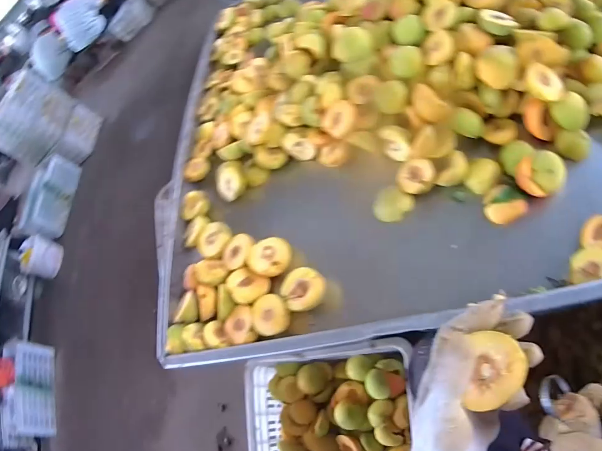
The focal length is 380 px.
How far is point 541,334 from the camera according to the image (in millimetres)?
616

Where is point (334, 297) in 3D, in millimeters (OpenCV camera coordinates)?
(51, 112, 583)

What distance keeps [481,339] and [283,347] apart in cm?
34.0

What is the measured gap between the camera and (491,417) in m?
0.258

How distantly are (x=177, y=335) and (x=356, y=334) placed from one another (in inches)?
13.99

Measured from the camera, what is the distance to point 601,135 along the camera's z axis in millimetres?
433

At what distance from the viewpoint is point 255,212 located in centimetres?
75.6

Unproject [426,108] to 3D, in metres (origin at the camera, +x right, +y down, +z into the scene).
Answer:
(0.179, -0.178, 0.531)

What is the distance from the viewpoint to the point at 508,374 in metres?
0.234

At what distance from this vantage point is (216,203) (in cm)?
83.8

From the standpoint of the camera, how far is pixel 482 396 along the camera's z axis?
0.239 m

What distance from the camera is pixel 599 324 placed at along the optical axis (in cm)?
58.3

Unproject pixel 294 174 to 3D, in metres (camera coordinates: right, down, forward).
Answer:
(-0.014, -0.097, 0.724)

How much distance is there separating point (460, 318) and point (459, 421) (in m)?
0.083

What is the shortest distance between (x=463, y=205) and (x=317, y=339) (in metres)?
0.285

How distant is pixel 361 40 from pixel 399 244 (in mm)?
354

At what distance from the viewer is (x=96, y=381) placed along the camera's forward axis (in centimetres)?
149.3

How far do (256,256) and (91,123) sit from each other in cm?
250.3
